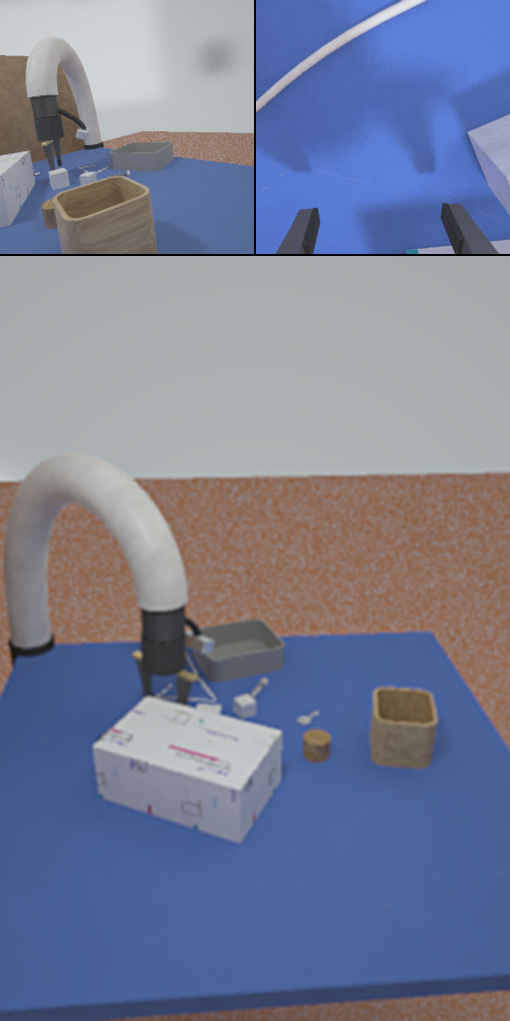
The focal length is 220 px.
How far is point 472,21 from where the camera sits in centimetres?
9.4

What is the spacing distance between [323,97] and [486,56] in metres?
0.077

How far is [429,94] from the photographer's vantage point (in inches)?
4.22

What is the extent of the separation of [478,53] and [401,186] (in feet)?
0.263

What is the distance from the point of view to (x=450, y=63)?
0.101 meters

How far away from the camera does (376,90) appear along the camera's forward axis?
4.14 inches

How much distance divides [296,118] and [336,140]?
24 mm

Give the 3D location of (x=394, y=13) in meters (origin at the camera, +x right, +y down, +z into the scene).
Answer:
(0.004, -0.046, 0.088)

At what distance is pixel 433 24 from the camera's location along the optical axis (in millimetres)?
94

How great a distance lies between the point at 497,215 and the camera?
141 mm

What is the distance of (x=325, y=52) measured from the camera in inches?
3.68

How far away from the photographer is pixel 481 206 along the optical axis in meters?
0.138

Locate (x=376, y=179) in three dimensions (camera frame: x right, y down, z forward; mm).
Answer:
(-4, 30, 127)

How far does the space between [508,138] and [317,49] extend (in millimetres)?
92

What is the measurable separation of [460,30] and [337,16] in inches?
2.07

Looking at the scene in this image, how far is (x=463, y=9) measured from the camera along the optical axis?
0.092 metres

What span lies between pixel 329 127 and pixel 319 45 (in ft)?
0.133

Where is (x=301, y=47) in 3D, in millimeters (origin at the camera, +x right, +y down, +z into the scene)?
(-37, -36, 96)
